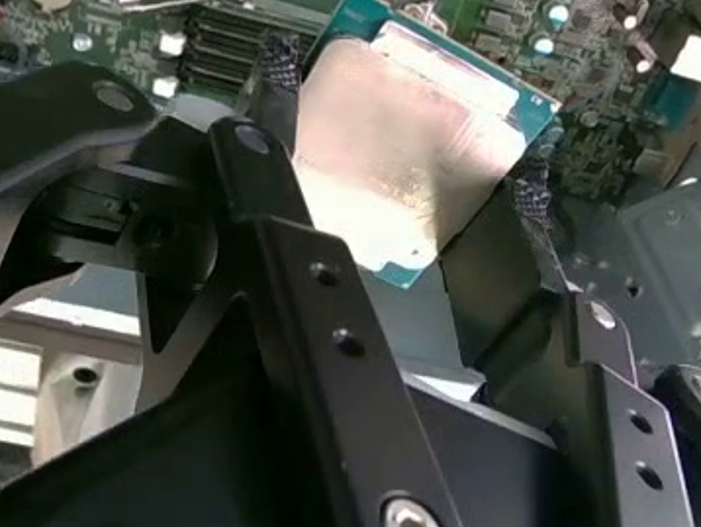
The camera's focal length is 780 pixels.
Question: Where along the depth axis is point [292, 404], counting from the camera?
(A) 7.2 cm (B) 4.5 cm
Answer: A

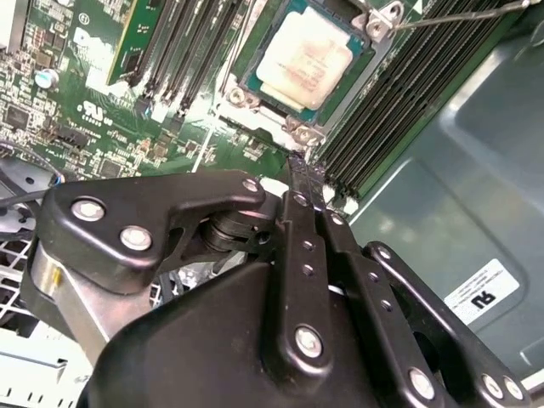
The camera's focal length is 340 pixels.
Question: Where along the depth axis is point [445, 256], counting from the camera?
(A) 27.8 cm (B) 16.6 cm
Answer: B

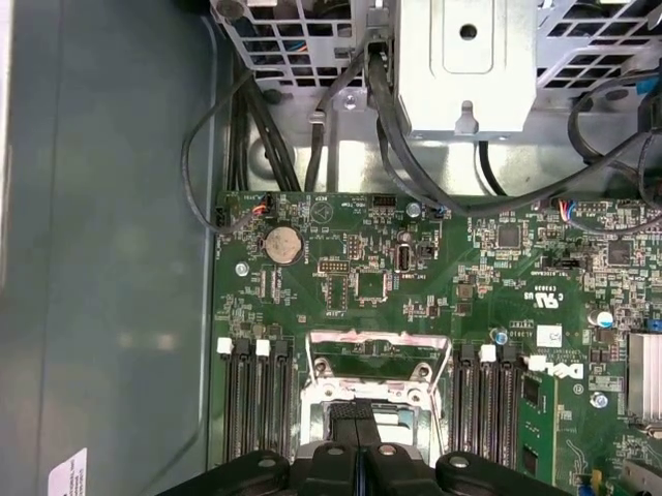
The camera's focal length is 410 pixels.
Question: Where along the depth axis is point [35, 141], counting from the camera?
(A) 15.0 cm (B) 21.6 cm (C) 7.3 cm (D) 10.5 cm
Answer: D

